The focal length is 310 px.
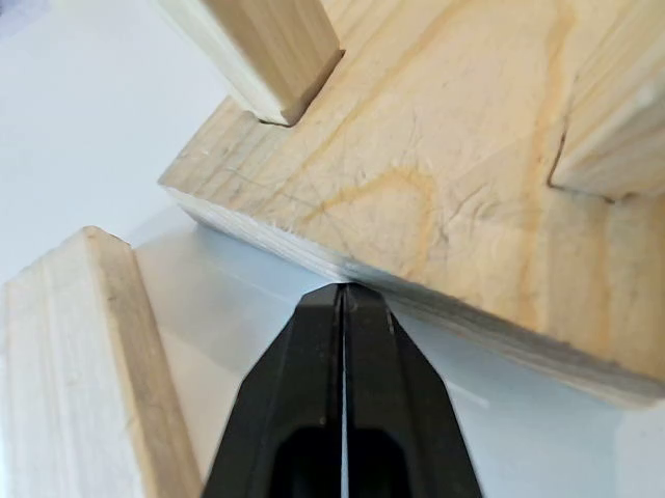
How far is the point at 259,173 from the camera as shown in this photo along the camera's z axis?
10.1 centimetres

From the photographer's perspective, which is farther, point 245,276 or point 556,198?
point 245,276

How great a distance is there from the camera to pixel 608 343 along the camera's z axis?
0.057 metres

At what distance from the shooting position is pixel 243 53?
83 mm

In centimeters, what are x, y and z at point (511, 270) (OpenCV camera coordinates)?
(3.6, 0.0, 6.6)

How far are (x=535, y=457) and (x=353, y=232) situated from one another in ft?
0.226

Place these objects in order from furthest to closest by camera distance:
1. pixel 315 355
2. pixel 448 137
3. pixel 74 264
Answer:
pixel 74 264, pixel 448 137, pixel 315 355

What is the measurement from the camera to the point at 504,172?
0.075 meters

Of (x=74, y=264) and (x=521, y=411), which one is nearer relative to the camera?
(x=521, y=411)

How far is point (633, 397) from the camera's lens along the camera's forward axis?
0.218ft

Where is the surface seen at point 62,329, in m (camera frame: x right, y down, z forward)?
(-0.086, 0.018, 0.098)

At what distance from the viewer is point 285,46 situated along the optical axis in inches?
3.63

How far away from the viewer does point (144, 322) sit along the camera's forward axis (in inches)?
4.35

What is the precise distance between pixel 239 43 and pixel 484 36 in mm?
72

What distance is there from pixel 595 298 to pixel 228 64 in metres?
0.105

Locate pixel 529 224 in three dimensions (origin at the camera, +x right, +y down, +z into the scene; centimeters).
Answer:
(4.1, -1.0, 6.9)

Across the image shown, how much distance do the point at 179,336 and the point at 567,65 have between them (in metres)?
0.143

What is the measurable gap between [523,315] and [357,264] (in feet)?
0.121

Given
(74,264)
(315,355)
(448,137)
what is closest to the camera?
(315,355)

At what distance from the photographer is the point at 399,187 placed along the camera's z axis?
0.082m

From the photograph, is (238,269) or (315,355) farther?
(238,269)

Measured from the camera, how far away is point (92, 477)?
0.249ft

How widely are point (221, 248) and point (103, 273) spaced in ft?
0.129
